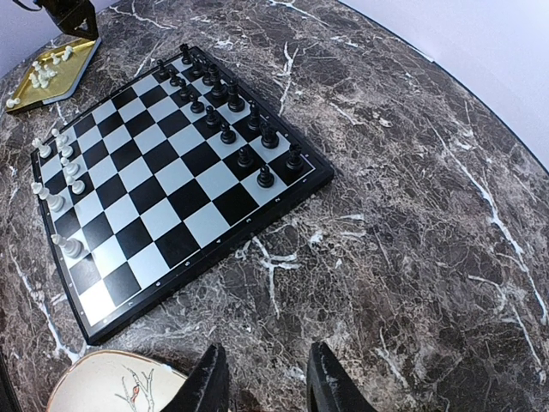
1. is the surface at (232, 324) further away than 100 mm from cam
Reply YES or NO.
YES
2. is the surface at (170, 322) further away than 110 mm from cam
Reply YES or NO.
YES
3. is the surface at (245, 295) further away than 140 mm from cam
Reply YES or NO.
YES
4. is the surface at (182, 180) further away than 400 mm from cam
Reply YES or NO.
NO
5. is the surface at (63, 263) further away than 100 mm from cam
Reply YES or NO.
YES
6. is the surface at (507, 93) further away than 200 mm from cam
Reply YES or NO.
YES
